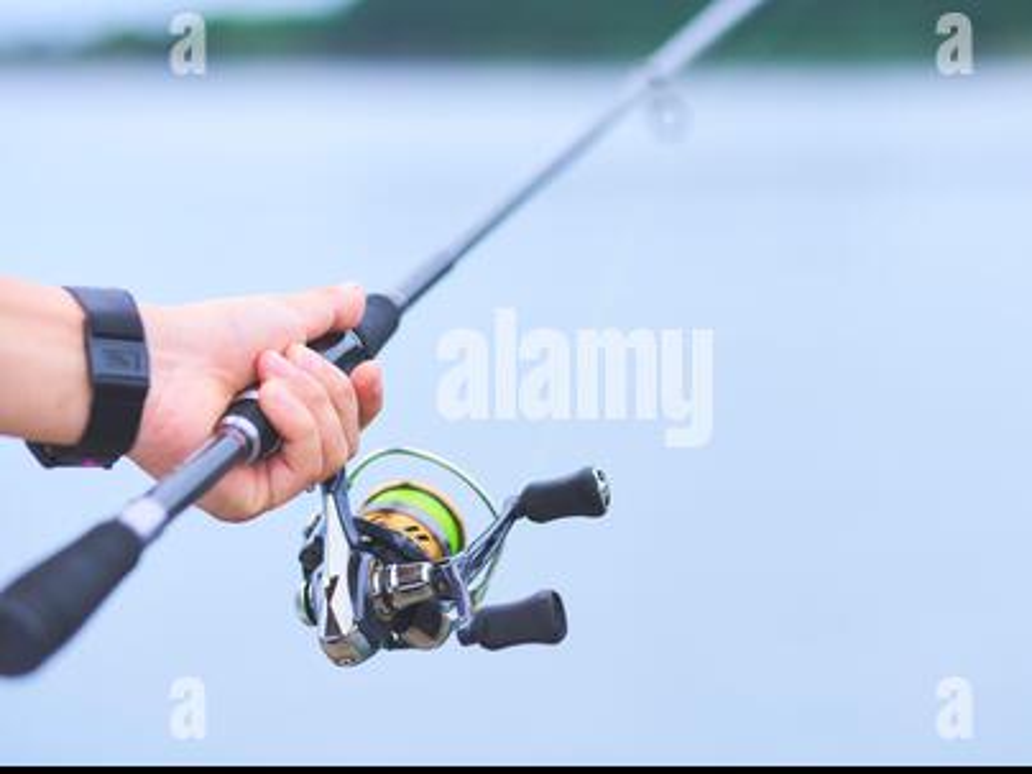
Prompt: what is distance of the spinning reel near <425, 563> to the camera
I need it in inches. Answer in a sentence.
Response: Looking through the camera, the spinning reel near <425, 563> is about 42.9 in away.

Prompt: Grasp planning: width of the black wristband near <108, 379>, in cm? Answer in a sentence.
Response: The black wristband near <108, 379> has a width of 2.0 cm.

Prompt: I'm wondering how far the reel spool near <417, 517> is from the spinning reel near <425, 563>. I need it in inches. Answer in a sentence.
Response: A straight line from the spinning reel near <425, 563> to the reel spool near <417, 517> would be 1.8 in long.

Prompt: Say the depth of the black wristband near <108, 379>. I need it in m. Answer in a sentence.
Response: Along the camera's viewing axis, the black wristband near <108, 379> is 1.008 m out.

